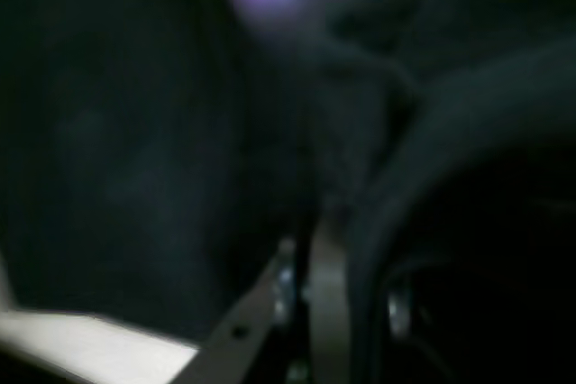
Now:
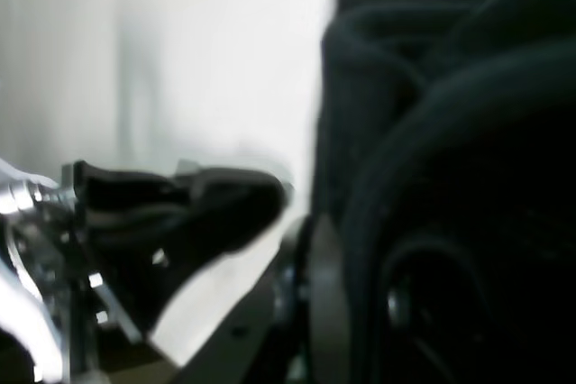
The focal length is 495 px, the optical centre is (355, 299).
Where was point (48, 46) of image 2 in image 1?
out of view
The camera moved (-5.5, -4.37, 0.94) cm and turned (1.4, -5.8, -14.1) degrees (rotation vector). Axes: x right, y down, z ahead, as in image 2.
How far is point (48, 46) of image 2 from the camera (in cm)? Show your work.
Match in image 1: out of view, so can't triangulate
Estimated depth ≈ 39.4 cm
